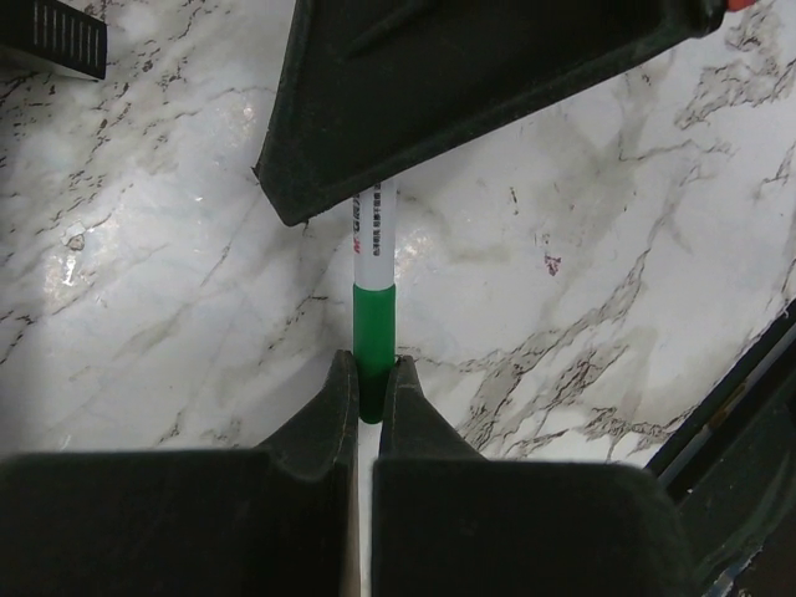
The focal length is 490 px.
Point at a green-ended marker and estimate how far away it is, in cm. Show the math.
Position in the image: (374, 205)
Opposite edges: (353, 302), (394, 302)
Size in the image = 394 - 353 = 41 px
Actual size ~ 1.0 cm
Distance from the camera = focal length * actual size / size in the image = 490 * 1.0 / 41 = 12.0 cm
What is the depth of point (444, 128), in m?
0.09
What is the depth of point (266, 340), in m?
0.15
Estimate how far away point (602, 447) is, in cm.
20.9
